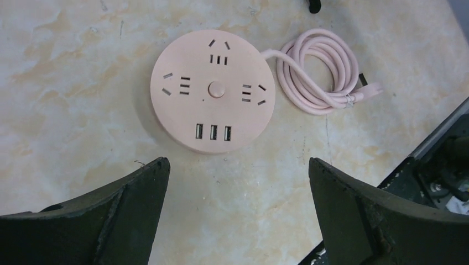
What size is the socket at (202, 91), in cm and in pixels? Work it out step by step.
Real span ≈ 10.6 cm
Endpoints: (150, 91), (275, 91)
Apparent span = 275 - 150 = 125 px
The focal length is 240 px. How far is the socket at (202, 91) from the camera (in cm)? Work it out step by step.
Distance = focal length × real span / apparent span = 240 × 10.6 / 125 = 20.4 cm
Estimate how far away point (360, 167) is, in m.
0.303
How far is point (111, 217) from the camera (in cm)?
8.3
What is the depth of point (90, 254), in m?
0.071
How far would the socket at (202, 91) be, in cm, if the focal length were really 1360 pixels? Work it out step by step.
Distance = focal length × real span / apparent span = 1360 × 10.6 / 125 = 115.3 cm
